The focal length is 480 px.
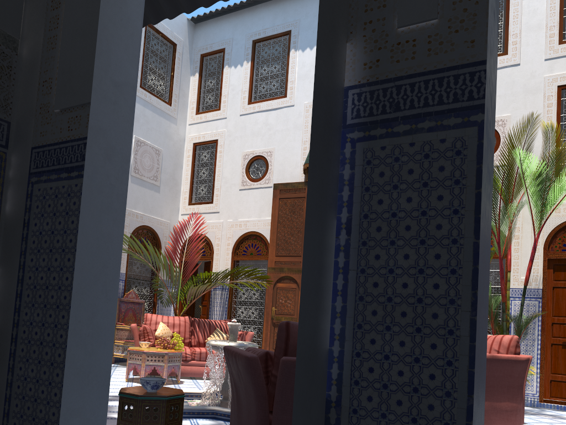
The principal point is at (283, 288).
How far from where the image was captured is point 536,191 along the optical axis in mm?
4191

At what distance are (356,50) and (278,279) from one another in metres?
5.32

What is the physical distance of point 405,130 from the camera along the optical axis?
99 cm

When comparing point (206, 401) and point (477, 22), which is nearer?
point (477, 22)

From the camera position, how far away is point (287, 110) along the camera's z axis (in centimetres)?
665

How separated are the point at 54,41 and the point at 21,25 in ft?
0.74

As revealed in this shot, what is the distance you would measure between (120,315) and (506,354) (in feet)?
15.4

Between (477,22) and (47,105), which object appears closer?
(477,22)

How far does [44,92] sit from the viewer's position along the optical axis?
161cm

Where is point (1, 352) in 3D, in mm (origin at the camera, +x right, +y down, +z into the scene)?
(-937, 212, 1614)

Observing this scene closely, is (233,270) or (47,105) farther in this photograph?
(233,270)

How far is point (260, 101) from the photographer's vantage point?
6887 millimetres

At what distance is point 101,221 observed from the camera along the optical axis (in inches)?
51.2

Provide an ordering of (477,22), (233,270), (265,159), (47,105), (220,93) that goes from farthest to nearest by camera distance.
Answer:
(220,93)
(265,159)
(233,270)
(47,105)
(477,22)

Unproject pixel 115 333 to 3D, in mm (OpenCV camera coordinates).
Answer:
(-2163, 580, 6264)

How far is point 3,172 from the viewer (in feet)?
5.49

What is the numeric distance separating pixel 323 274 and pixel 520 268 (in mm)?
4716

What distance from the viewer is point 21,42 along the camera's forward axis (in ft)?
5.64

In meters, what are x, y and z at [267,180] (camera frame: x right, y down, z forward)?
(-0.21, -1.50, 6.69)

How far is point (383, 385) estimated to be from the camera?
0.97 m

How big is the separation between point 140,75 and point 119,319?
336cm

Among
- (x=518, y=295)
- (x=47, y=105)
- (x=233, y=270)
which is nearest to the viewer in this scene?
(x=47, y=105)

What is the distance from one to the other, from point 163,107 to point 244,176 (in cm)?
160
